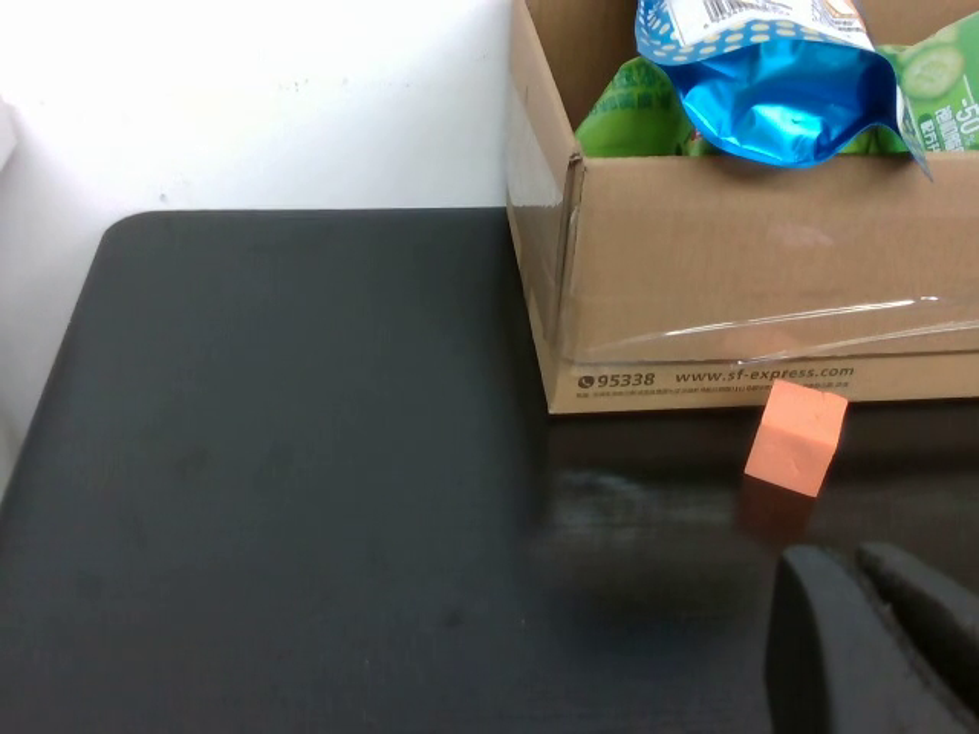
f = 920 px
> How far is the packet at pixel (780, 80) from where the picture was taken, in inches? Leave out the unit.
14.9
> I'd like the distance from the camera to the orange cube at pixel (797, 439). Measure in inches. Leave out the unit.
17.7
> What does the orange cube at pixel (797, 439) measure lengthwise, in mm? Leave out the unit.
50
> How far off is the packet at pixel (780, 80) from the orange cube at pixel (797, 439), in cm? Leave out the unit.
17.1
